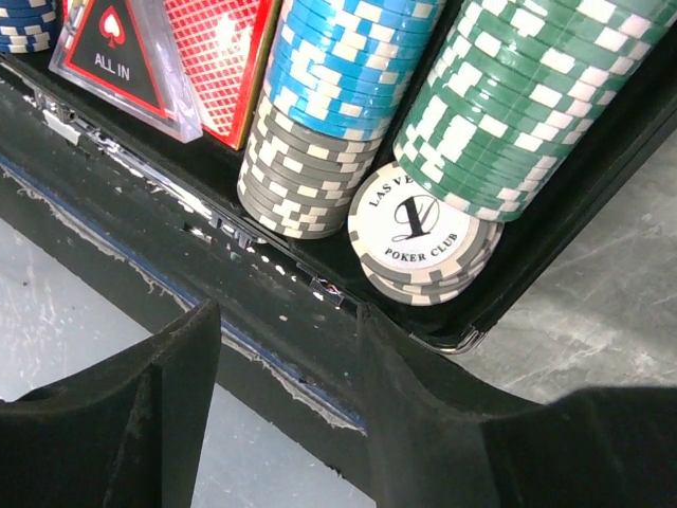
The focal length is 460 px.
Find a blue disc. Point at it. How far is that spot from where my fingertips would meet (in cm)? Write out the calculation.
Where the fingertips would meet: at (286, 309), depth ≈ 14.9 cm
Blue disc: at (316, 34), depth ≈ 11.0 cm
Ahead = object depth - fingertip depth = 11.0 - 14.9 = -3.9 cm
Right of the fingertips ≈ 0.9 cm
Down from the fingertips ≈ -7.1 cm
Total distance = √(ahead² + right² + down²) = √((-3.9)² + 0.9² + (-7.1)²) = 8.2 cm
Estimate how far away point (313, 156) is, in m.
0.13
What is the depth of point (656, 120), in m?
0.09
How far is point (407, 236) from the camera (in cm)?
12.9
